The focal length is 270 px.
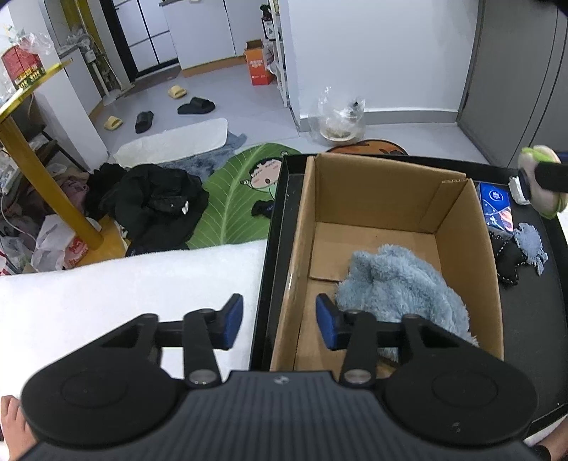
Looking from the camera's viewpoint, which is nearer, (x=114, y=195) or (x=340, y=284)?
(x=340, y=284)

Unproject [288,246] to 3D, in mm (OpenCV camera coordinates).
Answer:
(8, 11, 272)

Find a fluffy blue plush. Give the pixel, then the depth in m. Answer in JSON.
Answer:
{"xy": [398, 284], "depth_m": 0.169}

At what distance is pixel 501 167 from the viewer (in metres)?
0.264

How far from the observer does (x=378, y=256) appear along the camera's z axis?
7.55 inches

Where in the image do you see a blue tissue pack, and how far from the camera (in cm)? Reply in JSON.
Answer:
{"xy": [495, 204], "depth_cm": 24.7}

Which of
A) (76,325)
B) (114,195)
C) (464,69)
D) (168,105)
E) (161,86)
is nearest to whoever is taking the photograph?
(76,325)

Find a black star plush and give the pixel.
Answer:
(508,259)

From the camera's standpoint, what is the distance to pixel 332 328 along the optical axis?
0.347 ft

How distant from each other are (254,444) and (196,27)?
7.411 feet

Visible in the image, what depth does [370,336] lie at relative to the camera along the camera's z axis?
3.27 inches

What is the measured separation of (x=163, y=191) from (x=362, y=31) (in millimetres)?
958

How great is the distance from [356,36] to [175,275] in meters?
1.048

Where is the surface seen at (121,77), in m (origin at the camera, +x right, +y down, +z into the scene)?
(-1.607, -1.609, 1.950)

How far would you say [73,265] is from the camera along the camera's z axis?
2.604 feet

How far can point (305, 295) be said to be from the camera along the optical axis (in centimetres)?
23.0

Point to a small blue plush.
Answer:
(531, 243)

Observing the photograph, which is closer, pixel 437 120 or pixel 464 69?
pixel 464 69

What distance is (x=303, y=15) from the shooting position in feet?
2.313

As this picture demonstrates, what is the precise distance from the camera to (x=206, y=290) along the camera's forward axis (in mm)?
263

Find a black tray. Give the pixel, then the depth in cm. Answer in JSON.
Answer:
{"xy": [284, 199], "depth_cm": 31.7}

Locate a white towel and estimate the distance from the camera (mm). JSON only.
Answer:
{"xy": [124, 284], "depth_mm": 275}

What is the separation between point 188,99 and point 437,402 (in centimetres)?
186.6
